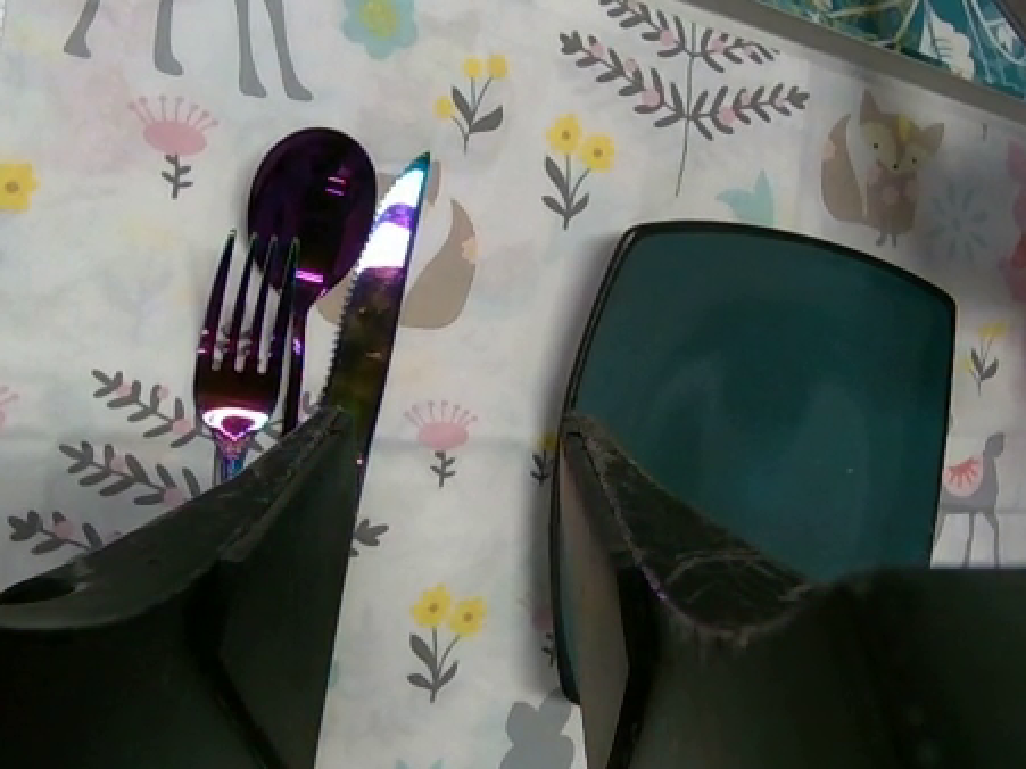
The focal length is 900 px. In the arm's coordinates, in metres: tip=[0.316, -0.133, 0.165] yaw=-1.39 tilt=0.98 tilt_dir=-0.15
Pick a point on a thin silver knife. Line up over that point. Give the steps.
Thin silver knife: at (376, 294)
Spot straight below the gripper: (268, 391)
Offset right in the picture ≈ 0.035 m
Offset up in the picture ≈ 0.031 m
Picture right, in the arm's axes = (cos(yaw), sin(yaw)) = (cos(-1.39), sin(-1.39)) = (0.180, -0.984)
Picture up, in the arm's axes = (-sin(yaw), cos(yaw)) = (0.984, 0.180)
Move = offset right × picture right + offset up × picture up = 0.035 × (0.180, -0.984) + 0.031 × (0.984, 0.180) = (0.037, -0.029) m
Goal = tip + move = (0.316, -0.133) + (0.037, -0.029) = (0.353, -0.162) m
Length of the move = √(0.037² + (-0.029)²) = 0.047 m
Already lined up (within 0.02 m)? 0.047 ≥ 0.02, so no
